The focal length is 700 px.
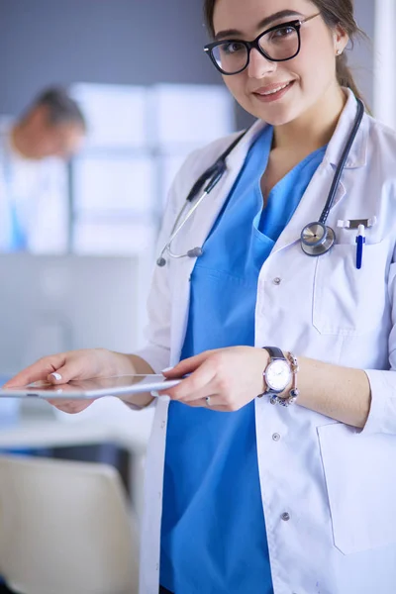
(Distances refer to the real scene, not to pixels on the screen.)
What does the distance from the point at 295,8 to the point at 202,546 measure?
88 cm

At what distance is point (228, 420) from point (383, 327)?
0.97 feet

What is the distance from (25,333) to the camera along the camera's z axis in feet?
8.04

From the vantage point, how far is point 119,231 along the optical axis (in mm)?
5922

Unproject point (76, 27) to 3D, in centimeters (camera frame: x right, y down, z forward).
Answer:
(-95, -212, 554)

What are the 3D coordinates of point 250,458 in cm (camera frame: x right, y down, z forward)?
(9, 26, 113)

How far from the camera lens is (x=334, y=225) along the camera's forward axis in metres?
1.11

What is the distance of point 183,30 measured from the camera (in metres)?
5.69

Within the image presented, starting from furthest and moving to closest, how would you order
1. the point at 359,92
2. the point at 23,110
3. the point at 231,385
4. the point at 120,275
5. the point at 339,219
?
the point at 23,110, the point at 120,275, the point at 359,92, the point at 339,219, the point at 231,385

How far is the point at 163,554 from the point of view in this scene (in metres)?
1.23

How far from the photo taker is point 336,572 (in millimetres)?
1061

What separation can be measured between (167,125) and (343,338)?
5011mm

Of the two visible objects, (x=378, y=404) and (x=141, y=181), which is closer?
(x=378, y=404)

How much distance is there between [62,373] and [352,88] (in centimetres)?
74

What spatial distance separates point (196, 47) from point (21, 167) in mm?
1711

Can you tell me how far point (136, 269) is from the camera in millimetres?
2447

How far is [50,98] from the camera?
5.27 metres

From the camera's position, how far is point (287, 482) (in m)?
1.08

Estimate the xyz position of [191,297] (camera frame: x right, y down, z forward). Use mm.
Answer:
(-11, 1, 1240)

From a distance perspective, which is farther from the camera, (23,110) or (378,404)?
(23,110)

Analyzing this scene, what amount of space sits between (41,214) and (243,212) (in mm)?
4592

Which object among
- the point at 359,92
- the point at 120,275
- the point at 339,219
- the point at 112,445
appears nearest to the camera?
the point at 339,219

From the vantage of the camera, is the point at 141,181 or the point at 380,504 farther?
the point at 141,181
